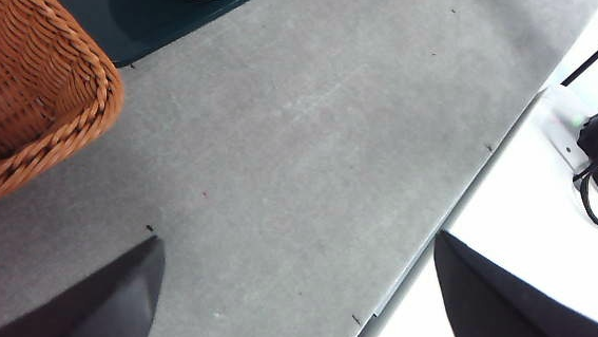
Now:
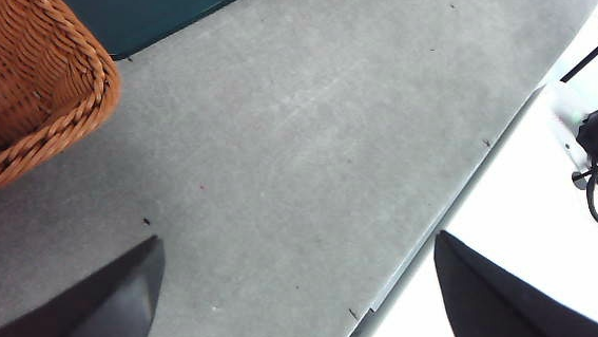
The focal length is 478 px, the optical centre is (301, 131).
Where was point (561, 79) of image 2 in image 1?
[562, 83]
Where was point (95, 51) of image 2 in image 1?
[98, 58]
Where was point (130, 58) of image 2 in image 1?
[132, 65]
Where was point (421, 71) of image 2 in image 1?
[422, 76]
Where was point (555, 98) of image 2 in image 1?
[556, 102]
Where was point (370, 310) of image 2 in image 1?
[373, 315]
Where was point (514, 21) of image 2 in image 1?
[514, 26]
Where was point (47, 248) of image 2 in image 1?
[51, 256]
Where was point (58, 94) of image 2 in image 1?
[61, 102]
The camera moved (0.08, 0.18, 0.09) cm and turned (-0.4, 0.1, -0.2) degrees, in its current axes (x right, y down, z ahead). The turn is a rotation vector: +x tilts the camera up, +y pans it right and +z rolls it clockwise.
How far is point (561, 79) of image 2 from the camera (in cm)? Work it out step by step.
Match in image 1: (562, 83)
Lens distortion: small
Corrected for the turn = (562, 83) rotated by (0.4, -0.1, 0.2) degrees = (561, 81)
Shift in y = 81 − 79 = 2 px, too small to triangulate
Depth ≈ 55.3 cm
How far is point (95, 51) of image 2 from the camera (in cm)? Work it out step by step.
Match in image 1: (98, 58)
Lens distortion: small
Corrected for the turn = (98, 58) rotated by (0.4, -0.1, 0.2) degrees = (97, 54)
Shift in y = 54 − 51 = 3 px, too small to triangulate
Depth ≈ 28.6 cm
